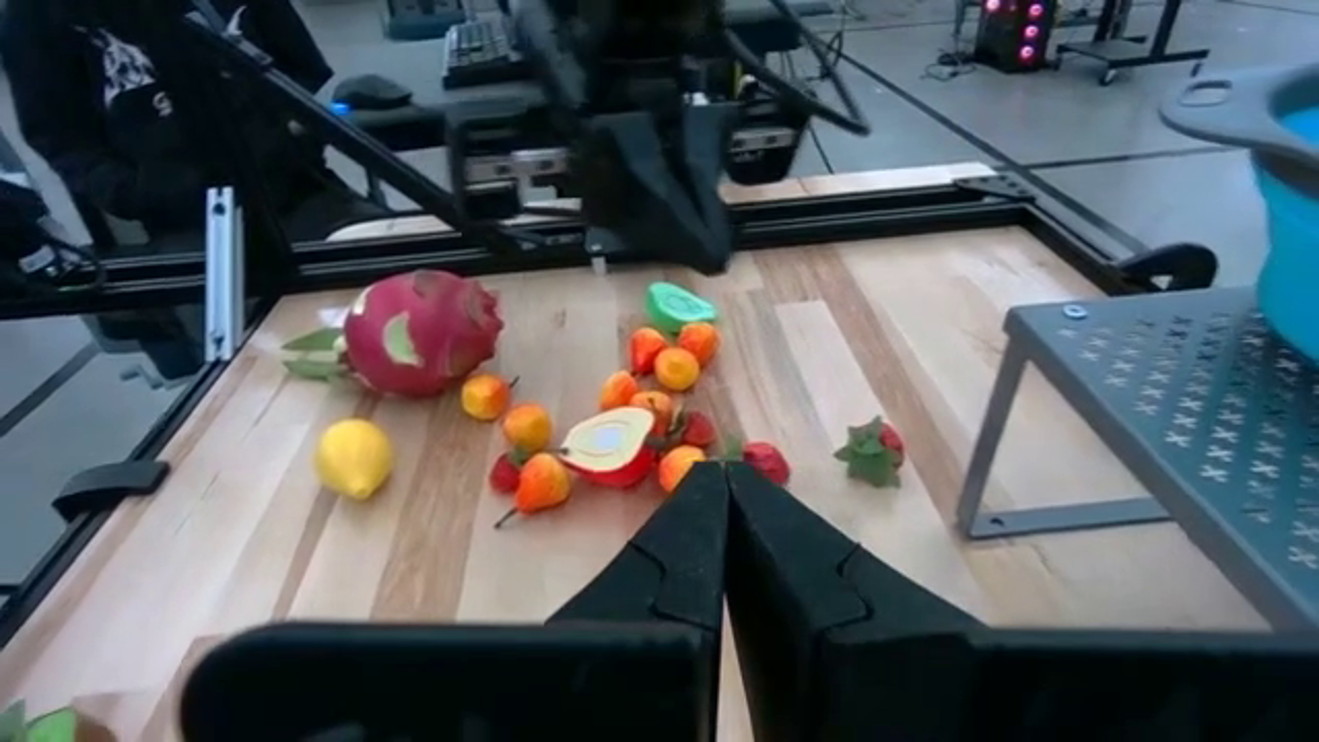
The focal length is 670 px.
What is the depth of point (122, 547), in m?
0.390
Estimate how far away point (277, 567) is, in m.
0.371
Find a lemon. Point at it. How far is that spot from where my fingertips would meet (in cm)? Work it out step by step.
Where the fingertips would meet: at (725, 488), depth ≈ 10.9 cm
Lemon: at (355, 452), depth ≈ 39.6 cm
Forward = object depth − fingertip depth = 39.6 − 10.9 = 28.7 cm
Right of the fingertips ≈ -19.1 cm
Down from the fingertips ≈ 2.8 cm
Distance = √(forward² + right² + down²) = √(28.7² + (-19.1)² + 2.8²) = 34.6 cm
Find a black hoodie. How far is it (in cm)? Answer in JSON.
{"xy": [93, 104], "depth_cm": 102.1}
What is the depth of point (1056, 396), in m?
0.448
